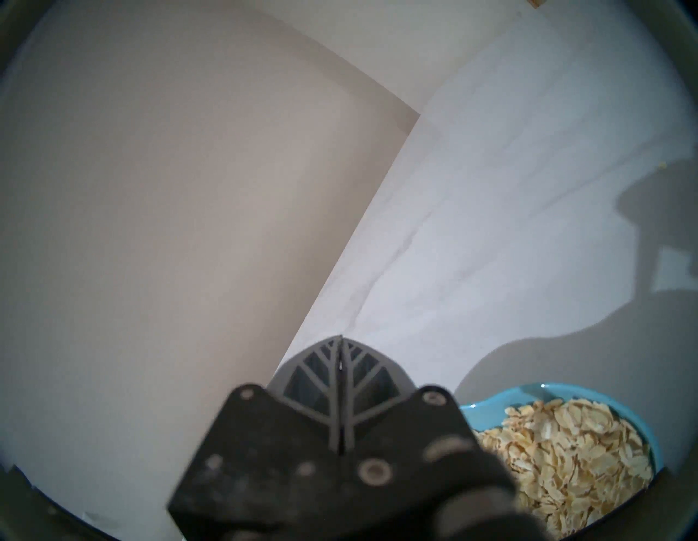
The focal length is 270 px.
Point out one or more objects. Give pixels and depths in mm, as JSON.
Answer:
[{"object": "cereal", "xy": [566, 453], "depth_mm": 79}, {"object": "bowl", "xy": [491, 403], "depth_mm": 116}]

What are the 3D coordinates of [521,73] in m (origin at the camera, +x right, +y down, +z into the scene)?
(0.276, -0.302, 0.345)

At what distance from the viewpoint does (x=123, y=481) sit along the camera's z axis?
0.726m

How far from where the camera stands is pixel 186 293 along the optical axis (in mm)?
788

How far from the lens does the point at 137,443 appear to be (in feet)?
2.458

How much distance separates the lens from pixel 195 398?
2.641ft

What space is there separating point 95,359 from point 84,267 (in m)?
0.297

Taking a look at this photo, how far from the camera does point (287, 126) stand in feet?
2.778

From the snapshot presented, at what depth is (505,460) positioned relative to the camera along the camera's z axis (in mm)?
109

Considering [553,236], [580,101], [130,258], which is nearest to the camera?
[553,236]

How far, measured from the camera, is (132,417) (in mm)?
745

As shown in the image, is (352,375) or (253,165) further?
(253,165)

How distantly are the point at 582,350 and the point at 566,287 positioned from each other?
0.148 ft

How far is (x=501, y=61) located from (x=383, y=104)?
0.564 m

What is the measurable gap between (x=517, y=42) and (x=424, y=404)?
2.197 ft

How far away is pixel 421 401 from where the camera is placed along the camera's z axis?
0.074 m

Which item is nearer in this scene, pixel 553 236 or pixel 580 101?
pixel 553 236

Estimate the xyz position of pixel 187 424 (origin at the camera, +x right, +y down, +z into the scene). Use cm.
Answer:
(-52.7, 52.8, 79.9)
